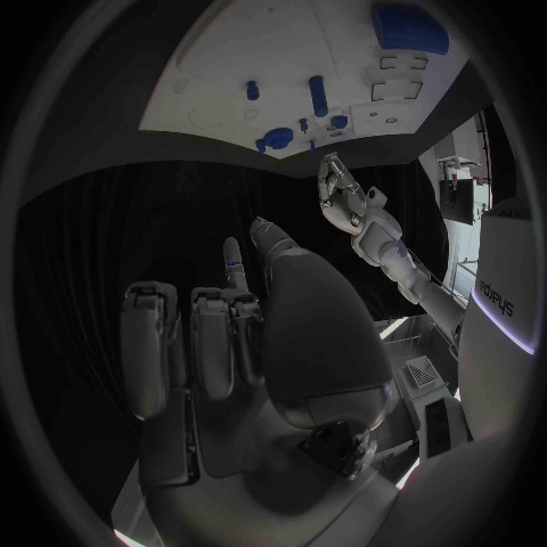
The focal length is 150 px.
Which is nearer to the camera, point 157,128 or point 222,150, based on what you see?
point 157,128

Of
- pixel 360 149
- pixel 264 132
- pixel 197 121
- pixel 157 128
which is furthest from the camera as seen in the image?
pixel 360 149

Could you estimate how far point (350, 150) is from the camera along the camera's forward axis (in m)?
0.398

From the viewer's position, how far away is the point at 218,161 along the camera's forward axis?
35.0 cm

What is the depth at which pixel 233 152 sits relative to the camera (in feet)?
1.033

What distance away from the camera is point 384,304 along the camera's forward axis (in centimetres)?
110.1

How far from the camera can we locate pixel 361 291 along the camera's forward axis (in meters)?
1.087

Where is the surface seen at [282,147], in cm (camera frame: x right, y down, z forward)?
(2.6, -21.4, 28.5)

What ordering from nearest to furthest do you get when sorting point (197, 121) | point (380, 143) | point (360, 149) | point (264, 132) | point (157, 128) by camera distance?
point (157, 128) < point (197, 121) < point (264, 132) < point (380, 143) < point (360, 149)

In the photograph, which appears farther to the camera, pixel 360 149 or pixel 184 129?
pixel 360 149

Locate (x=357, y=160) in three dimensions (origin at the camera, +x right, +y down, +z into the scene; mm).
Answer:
(355, -366, 497)

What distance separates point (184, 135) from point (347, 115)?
0.930 feet

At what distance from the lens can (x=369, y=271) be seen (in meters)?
1.015

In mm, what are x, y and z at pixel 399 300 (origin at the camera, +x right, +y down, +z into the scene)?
(1145, 196, 1055)

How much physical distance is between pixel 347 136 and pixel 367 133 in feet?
0.167

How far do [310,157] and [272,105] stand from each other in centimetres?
33.8

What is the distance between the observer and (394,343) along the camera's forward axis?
6.964ft

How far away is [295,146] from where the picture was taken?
0.344 metres

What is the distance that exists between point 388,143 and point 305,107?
320 millimetres

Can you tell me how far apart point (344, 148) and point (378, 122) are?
19.7cm

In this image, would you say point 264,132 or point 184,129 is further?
point 264,132

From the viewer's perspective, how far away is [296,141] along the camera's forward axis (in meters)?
0.318

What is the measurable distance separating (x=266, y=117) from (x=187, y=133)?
0.131 metres
